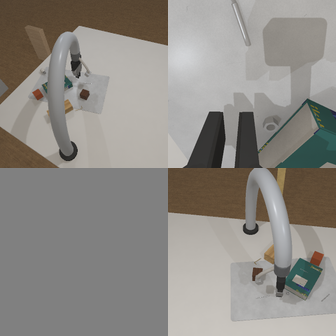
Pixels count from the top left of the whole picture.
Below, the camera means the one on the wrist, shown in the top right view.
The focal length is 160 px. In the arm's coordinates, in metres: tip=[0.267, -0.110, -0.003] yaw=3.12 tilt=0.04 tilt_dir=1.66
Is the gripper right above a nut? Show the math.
Nut: pixel (270, 127)
Where the gripper would land: (236, 86)
Offset right in the picture ≈ 0.031 m
Offset up in the picture ≈ -0.045 m
Picture right, in the arm's axes = (cos(yaw), sin(yaw)) = (cos(3.12), sin(3.12)) = (-1.000, 0.022)
Picture up, in the arm's axes = (-sin(yaw), cos(yaw)) = (-0.022, -1.000)
Move = offset right × picture right + offset up × picture up = 0.031 × (-1.000, 0.022) + (-0.045) × (-0.022, -1.000) = (-0.030, 0.046) m
Target = tip + move = (0.267, -0.110) + (-0.030, 0.046) = (0.237, -0.064) m
Distance to move = √((-0.030)² + 0.046²) = 0.055 m
Lined up (within 0.02 m)? 0.055 ≥ 0.02, so no
